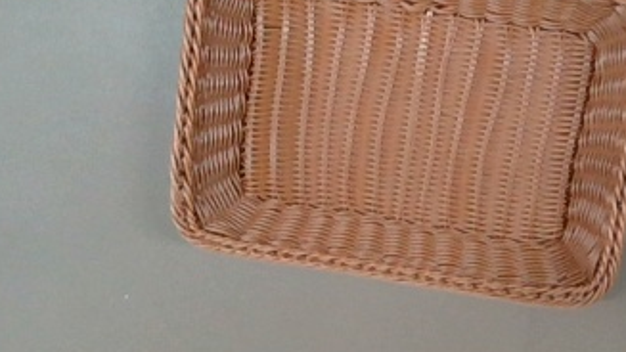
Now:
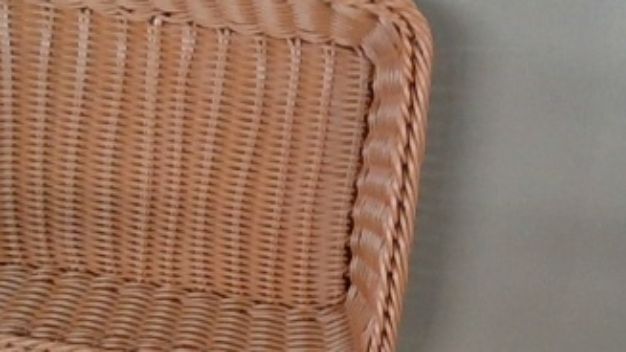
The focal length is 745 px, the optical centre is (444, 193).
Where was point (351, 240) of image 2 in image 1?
[572, 185]
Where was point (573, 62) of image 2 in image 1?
out of view
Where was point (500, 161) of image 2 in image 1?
out of view
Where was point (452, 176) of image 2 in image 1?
out of view
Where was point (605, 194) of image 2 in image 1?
out of view
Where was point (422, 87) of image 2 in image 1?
out of view
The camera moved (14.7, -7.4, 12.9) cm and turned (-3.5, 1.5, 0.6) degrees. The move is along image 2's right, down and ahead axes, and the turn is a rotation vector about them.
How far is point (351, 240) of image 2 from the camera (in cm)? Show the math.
Match in image 1: (572, 185)
Lens distortion: small
Corrected for the turn = (572, 185) rotated by (3.5, -1.5, -0.6) degrees = (552, 138)
Disparity in x = 552 - 351 = 201 px
Pixels from centre = 552 - 444 = 108 px
Depth = (focal length × move right - pixels from centre × move ahead) / disparity = (745 × 14.7 - 108 × 12.9) / 201 = (10951.5 - 1393.2) / 201 = 9558.3 / 201 = 47.6 cm
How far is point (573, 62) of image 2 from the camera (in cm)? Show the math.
Match in image 1: out of view, so can't triangulate
Depth by eye ≈ 46.3 cm
